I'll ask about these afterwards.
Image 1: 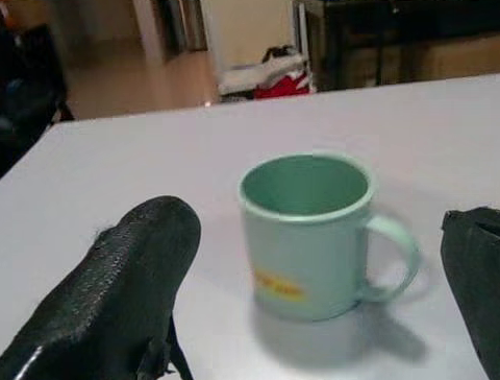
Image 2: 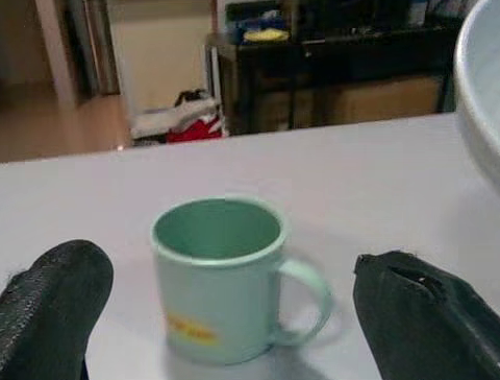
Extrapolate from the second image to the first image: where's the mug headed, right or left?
right
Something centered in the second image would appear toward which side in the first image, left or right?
right
